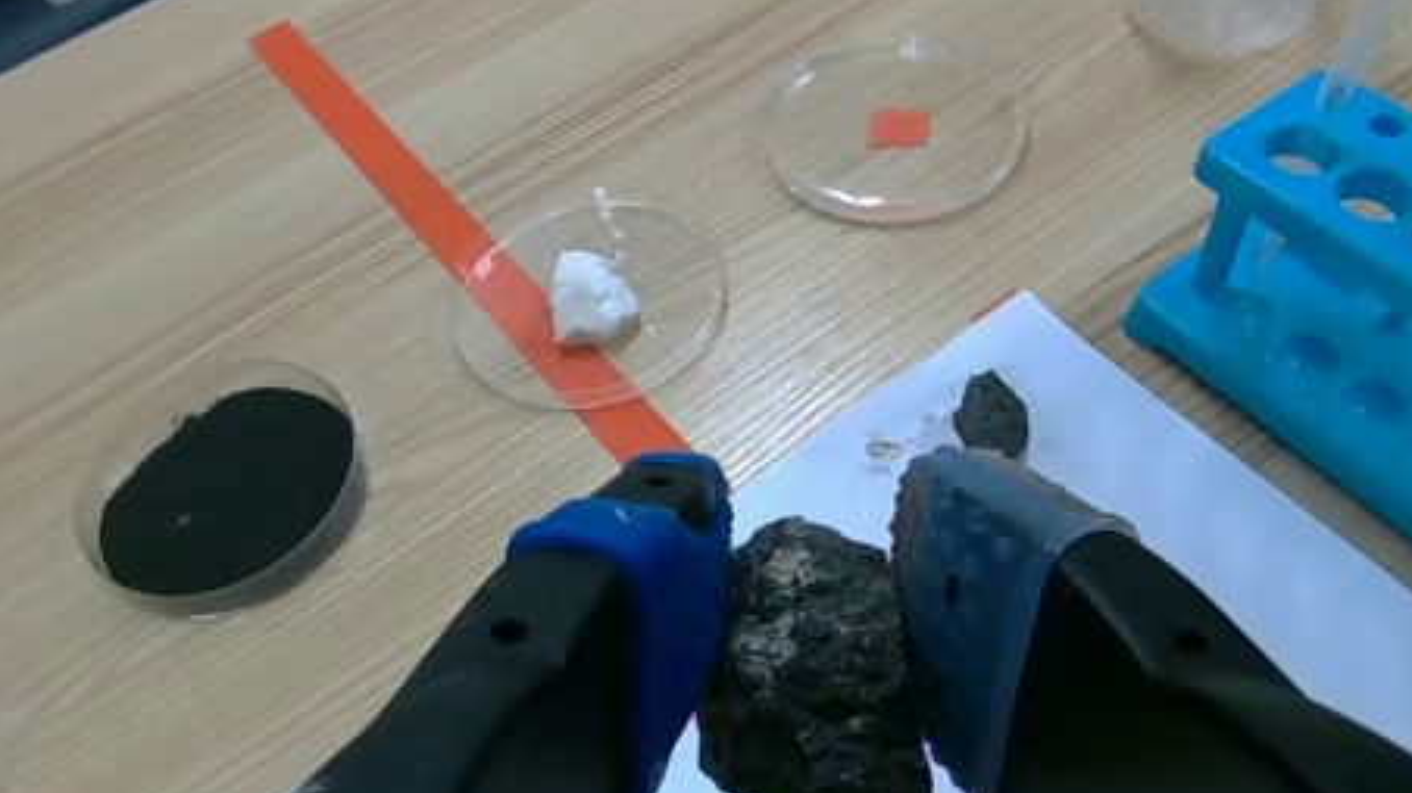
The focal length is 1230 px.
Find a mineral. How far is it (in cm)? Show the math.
Position in the image: (816, 688)
Edges: (710, 683), (910, 683)
Span in the image = 910 - 710 = 200 px
Real span ≈ 2.2 cm
Distance = focal length · real span / span in the image = 1230 · 2.2 / 200 = 13.5 cm
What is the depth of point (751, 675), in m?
0.138
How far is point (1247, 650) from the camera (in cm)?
9.8
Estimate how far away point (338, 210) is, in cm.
45.3
